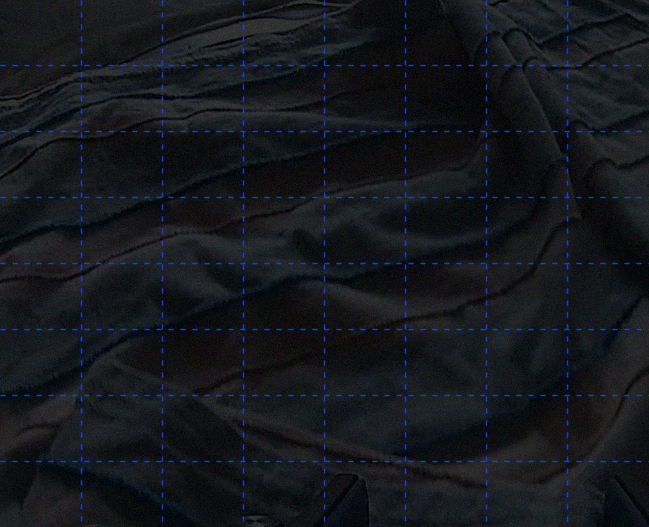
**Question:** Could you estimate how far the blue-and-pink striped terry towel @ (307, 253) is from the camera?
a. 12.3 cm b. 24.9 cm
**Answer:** b.

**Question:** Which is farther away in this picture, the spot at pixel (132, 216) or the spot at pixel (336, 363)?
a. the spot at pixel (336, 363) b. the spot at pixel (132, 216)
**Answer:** b.

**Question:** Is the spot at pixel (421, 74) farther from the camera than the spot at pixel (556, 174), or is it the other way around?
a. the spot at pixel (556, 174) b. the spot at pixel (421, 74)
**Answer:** b.

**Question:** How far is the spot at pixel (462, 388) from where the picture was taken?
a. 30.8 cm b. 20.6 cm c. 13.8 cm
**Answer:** b.

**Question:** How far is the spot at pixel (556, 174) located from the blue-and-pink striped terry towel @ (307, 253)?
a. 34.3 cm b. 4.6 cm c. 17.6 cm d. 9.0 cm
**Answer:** d.

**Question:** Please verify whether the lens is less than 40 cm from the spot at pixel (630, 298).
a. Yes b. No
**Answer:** a.

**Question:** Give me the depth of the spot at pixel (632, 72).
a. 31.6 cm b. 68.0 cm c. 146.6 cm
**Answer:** a.

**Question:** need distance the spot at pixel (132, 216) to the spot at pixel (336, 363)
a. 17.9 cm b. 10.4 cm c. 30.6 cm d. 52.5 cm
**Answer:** b.

